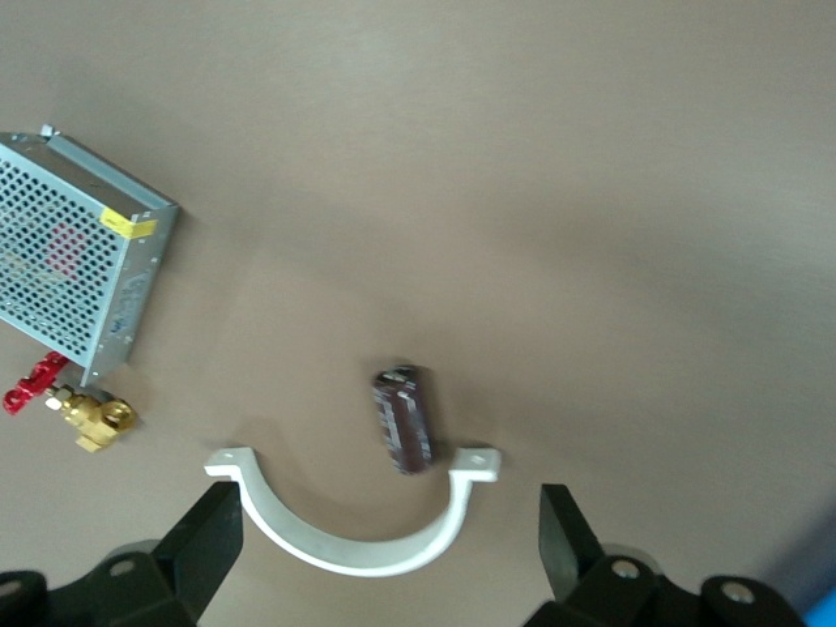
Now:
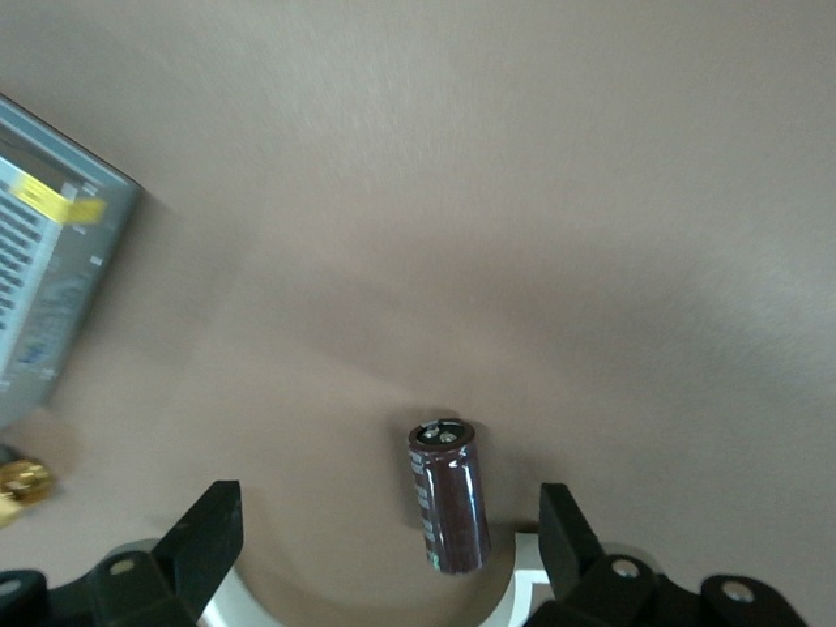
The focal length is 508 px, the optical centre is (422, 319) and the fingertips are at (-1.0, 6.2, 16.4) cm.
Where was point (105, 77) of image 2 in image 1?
[152, 131]
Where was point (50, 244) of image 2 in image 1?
[123, 252]
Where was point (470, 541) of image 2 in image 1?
[419, 450]
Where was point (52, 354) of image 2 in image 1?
[129, 325]
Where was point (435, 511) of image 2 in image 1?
[395, 430]
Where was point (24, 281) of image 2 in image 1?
[108, 277]
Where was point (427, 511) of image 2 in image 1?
[389, 430]
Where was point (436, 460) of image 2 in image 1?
[393, 394]
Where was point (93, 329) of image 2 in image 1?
[155, 307]
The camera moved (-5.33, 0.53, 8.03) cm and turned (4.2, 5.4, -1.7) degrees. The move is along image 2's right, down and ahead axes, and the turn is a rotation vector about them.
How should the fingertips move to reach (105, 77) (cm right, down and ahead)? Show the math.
In image 1: (152, 131)
Lens distortion: small
With the camera's turn undone = (152, 131) rotated by (-4.2, -5.4, 1.7) degrees = (101, 154)
Disparity in y = 154 − 77 = 77 px
Pixels from centre = 154 − 319 = -165 px
Depth = (focal length × move down − pixels from centre × move ahead) ÷ disparity = (508 × 0.53 − (-165) × 8.03) ÷ 77 = (269.24 − (-1324.95)) ÷ 77 = 1594.19 ÷ 77 = 20.7 cm
Right of the camera ≈ -13.1 cm
Down from the camera ≈ -9.9 cm
From the fingertips = (right, down, depth) − fingertips = (-13.1, -9.9, 20.7) − (-1.0, 6.2, 16.4) = (-12.1, -16.1, 4.3) cm
Would the fingertips close on that exact spot? no
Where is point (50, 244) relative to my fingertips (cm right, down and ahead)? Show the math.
In image 1: (123, 252)
Lens distortion: small
With the camera's turn undone = (123, 252) rotated by (-4.2, -5.4, 1.7) degrees = (59, 277)
Disparity in y = 277 − 244 = 33 px
Pixels from centre = 277 − 319 = -42 px
Depth = (focal length × move down − pixels from centre × move ahead) ÷ disparity = (508 × 0.53 − (-42) × 8.03) ÷ 33 = (269.24 − (-337.26)) ÷ 33 = 606.5 ÷ 33 = 18.4 cm
Right of the camera = (x − centre x) × depth ÷ focal length = (50 − 422) × 18.4 ÷ 508 = -13.5 cm
Down from the camera = (y − centre y) × depth ÷ focal length = (244 − 319) × 18.4 ÷ 508 = -2.7 cm
From the fingertips = (right, down, depth) − fingertips = (-13.5, -2.7, 18.4) − (-1.0, 6.2, 16.4) = (-12.5, -8.9, 2.0) cm
Would the fingertips close on that exact spot? no
